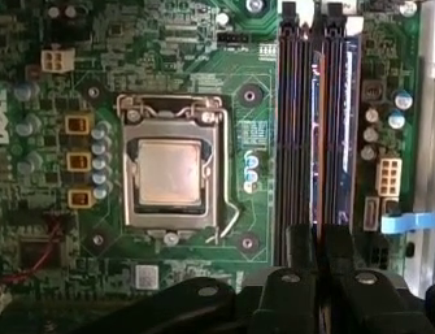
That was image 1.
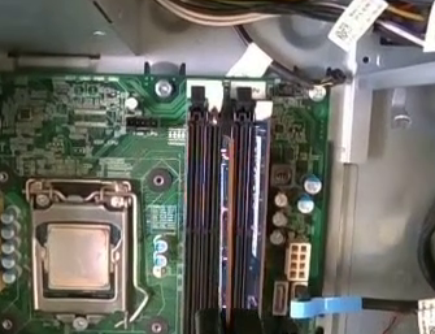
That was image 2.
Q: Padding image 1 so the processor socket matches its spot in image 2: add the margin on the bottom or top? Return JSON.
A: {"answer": "top"}
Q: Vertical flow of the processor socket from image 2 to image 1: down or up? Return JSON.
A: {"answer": "up"}
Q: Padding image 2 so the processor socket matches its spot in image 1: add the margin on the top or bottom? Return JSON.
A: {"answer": "bottom"}
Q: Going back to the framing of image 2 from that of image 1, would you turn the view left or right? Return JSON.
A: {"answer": "right"}
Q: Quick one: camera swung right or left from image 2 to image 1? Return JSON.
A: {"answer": "left"}
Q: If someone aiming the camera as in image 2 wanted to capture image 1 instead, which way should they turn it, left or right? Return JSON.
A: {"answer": "left"}
